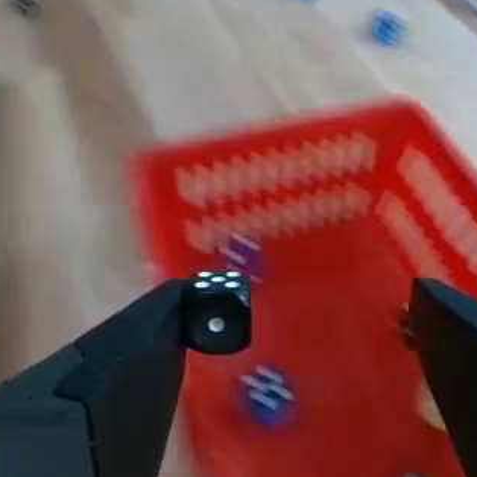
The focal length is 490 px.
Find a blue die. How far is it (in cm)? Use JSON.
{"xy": [266, 385], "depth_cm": 16.9}
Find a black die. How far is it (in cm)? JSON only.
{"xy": [217, 292], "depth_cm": 9.6}
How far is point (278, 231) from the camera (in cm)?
20.9
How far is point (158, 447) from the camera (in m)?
0.085
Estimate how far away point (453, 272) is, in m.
0.180
